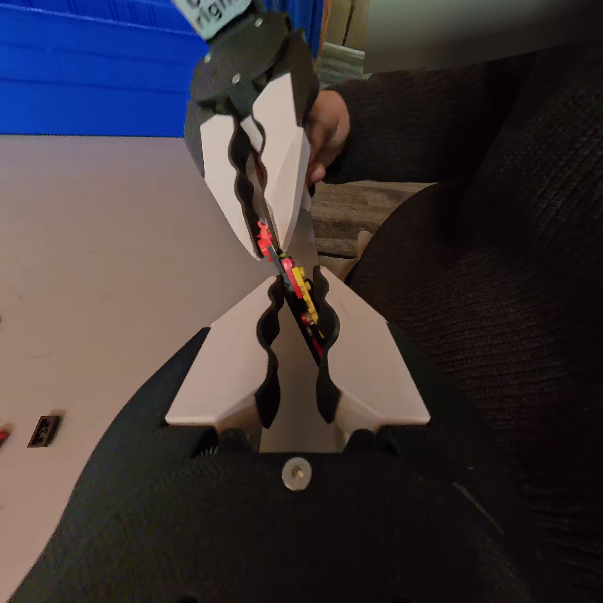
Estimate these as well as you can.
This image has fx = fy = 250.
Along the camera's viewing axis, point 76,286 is 20 cm out.
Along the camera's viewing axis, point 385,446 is 6 cm out.
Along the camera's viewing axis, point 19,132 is 27 cm out.
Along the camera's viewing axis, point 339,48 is 313 cm out.
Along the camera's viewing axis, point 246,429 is 7 cm out.
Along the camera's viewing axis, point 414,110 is 23 cm out.
